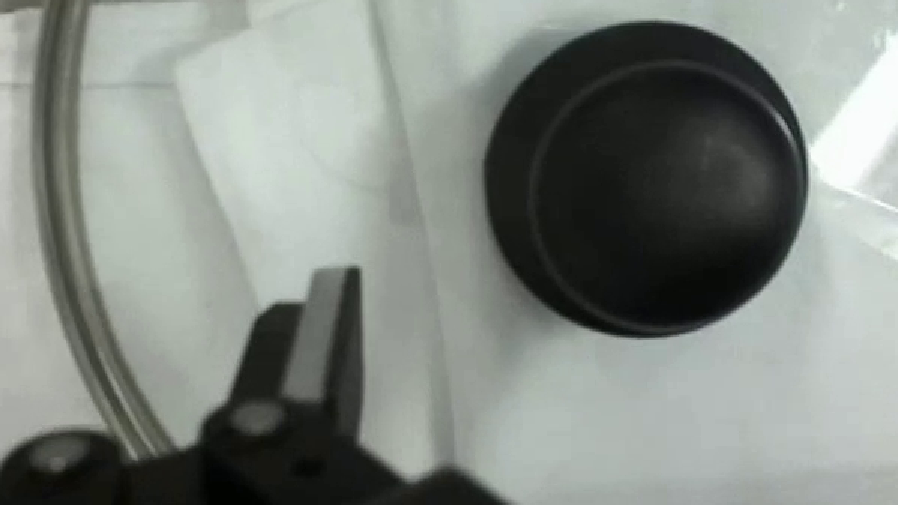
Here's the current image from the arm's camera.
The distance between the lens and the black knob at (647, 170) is 8 inches.
